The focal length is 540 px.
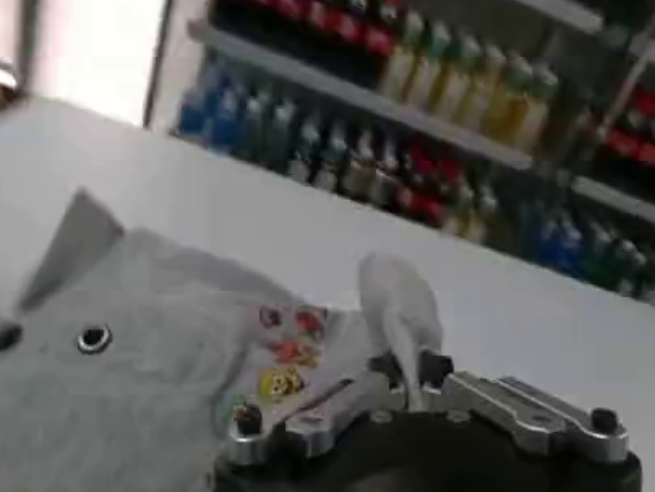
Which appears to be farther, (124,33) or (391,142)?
(124,33)

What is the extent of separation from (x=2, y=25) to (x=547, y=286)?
2072mm

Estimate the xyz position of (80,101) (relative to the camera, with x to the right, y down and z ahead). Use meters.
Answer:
(-0.884, -0.521, 1.996)

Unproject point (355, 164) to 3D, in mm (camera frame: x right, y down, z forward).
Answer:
(74, -205, 1348)

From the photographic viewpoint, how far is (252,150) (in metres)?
1.361

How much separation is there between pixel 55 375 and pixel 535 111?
49.23 inches

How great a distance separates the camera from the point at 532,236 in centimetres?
132.1

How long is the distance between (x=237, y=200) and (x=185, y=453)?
288 millimetres

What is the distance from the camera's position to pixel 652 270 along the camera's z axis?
4.683ft

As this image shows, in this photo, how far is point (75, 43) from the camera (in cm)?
189.1

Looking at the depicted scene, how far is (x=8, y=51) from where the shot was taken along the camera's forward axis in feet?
6.421

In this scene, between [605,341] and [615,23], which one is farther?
[615,23]

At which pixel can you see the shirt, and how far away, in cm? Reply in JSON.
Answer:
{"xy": [101, 397], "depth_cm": 26.8}

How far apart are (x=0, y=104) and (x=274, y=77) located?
1.118 metres

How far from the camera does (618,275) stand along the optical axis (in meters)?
1.442

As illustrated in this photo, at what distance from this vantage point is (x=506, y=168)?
4.658 feet

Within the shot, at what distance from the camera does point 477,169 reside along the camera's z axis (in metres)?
1.495

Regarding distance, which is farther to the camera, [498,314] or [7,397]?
[498,314]
